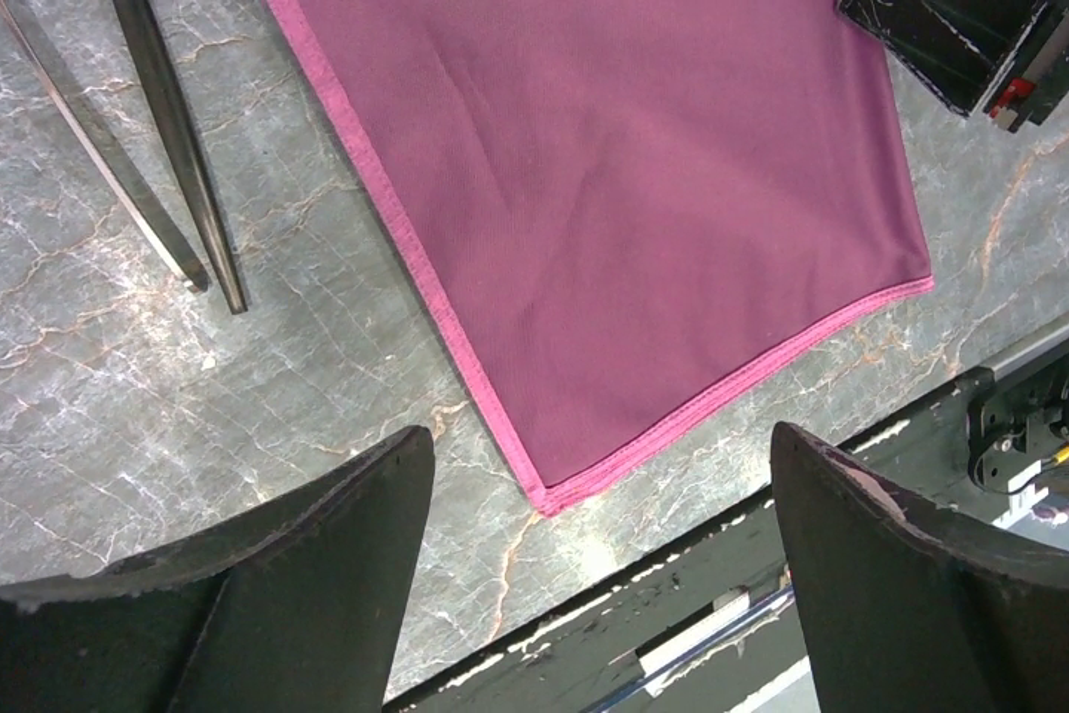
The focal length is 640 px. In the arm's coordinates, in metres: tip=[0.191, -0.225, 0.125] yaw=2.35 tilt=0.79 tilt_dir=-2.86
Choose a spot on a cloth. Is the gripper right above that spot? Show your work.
Cloth: pixel (630, 159)
Spot straight below the gripper: (472, 353)
Error right in the picture ≈ 0.069 m
Error up in the picture ≈ 0.075 m
Picture right, in the arm's axes = (cos(yaw), sin(yaw)) = (cos(2.35), sin(2.35)) = (-0.703, 0.711)
Picture up, in the arm's axes = (-sin(yaw), cos(yaw)) = (-0.711, -0.703)
Move = error right * picture right + error up * picture up = 0.069 * (-0.703, 0.711) + 0.075 * (-0.711, -0.703) = (-0.102, -0.004) m
Target = tip + move = (0.191, -0.225) + (-0.102, -0.004) = (0.089, -0.229) m
Length of the move = sqrt((-0.102)^2 + (-0.004)^2) = 0.102 m
Lined up (within 0.02 m)? 0.102 >= 0.02, so no
